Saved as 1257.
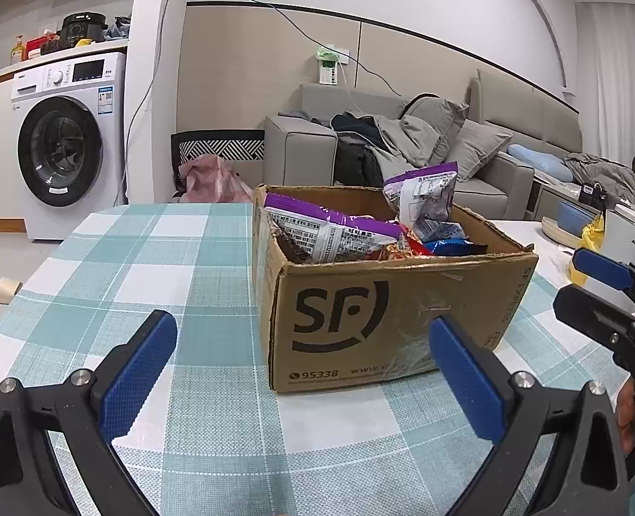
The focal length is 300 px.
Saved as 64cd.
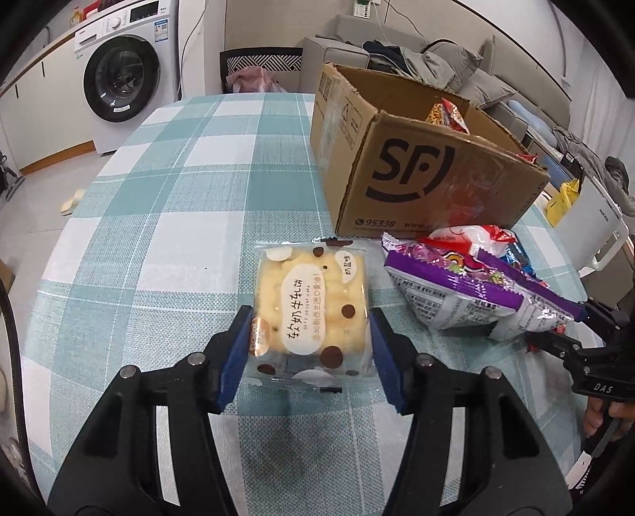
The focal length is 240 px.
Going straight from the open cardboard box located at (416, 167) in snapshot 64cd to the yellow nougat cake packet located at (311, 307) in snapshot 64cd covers 10.6 centimeters.
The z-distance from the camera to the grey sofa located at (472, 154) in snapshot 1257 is 137.0 centimeters.
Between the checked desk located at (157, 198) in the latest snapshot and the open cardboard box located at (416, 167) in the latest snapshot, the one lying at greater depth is the checked desk.
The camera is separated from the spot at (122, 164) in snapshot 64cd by 22.8 centimeters.
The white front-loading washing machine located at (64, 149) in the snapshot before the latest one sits 92.6 centimeters from the camera.
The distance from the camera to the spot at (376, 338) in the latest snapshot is 10.1 centimeters.
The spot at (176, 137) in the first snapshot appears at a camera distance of 140.8 centimeters.
